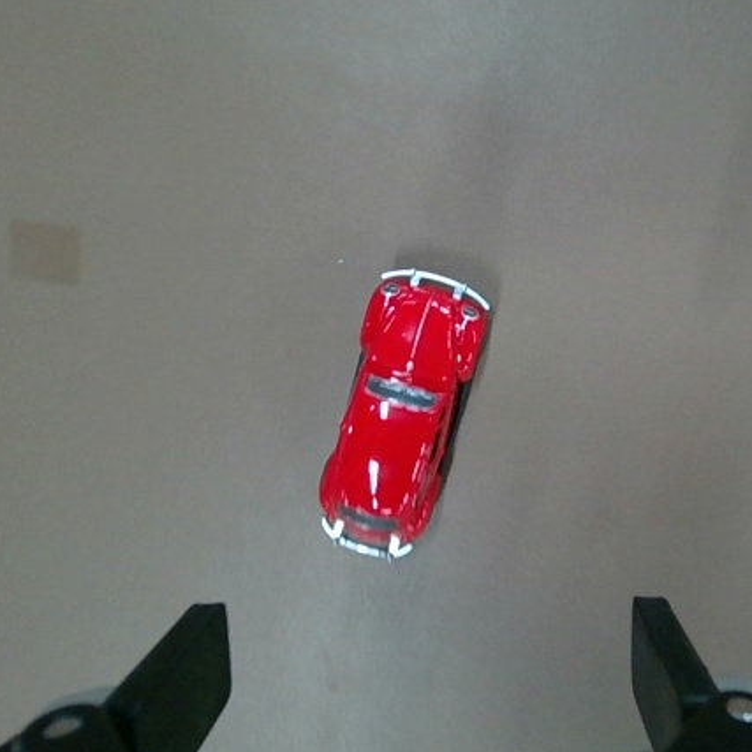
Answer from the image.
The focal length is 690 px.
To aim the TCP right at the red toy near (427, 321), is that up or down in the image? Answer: Up.
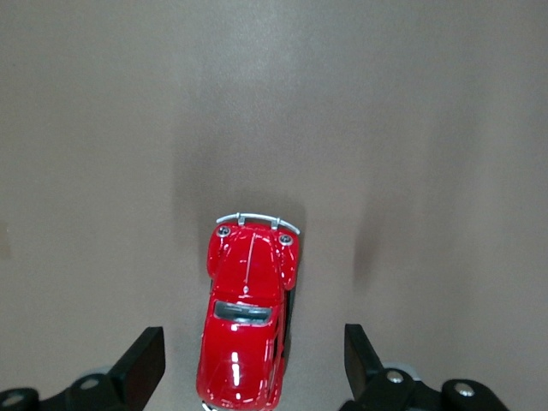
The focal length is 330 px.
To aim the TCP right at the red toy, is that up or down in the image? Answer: Up.
